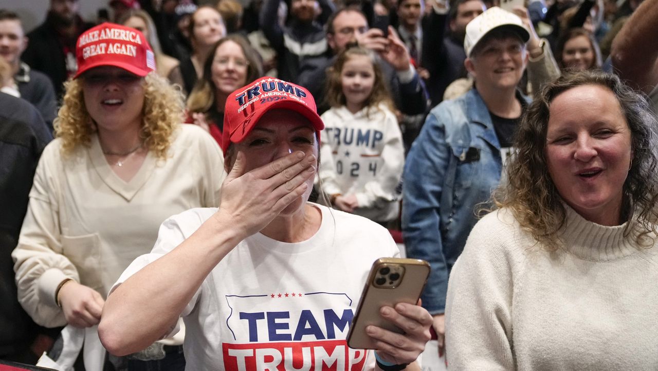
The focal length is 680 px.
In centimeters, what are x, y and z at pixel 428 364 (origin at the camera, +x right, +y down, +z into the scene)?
(37, 66, 252)

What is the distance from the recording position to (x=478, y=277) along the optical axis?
72.4 inches

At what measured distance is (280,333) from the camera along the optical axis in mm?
1611

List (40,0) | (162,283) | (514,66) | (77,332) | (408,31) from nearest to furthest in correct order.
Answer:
(162,283), (77,332), (514,66), (408,31), (40,0)

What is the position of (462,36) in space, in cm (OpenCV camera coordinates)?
(94, -105, 477)

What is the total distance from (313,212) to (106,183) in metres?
1.02

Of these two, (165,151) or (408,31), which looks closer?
(165,151)

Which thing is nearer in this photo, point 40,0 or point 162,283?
point 162,283

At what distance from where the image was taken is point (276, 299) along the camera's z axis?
165 centimetres

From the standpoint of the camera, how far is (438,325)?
2654 millimetres

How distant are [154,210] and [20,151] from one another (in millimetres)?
559

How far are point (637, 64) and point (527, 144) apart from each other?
779 millimetres

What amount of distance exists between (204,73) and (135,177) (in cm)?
161

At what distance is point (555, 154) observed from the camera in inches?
74.7

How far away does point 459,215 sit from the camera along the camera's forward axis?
9.01 feet

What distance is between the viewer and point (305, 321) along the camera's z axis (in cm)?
163

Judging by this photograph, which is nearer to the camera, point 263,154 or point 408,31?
point 263,154

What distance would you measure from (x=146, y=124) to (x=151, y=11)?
203 inches

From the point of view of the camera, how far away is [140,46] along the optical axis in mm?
2611

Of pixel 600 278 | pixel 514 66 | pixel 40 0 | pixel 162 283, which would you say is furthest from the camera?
pixel 40 0

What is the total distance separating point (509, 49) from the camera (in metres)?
2.88

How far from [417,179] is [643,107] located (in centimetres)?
100

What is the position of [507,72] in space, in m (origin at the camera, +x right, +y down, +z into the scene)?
(0.75, -0.48, 2.85)
